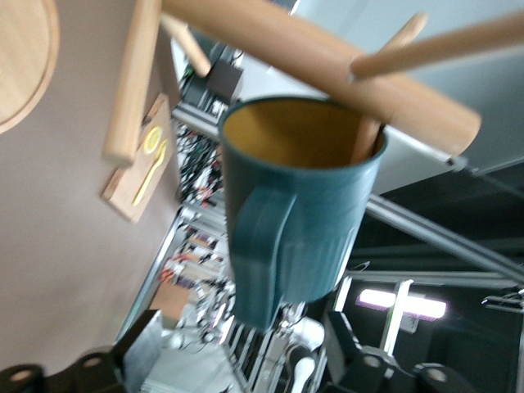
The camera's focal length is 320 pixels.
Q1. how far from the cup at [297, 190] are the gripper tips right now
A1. Approximately 7.7 centimetres.

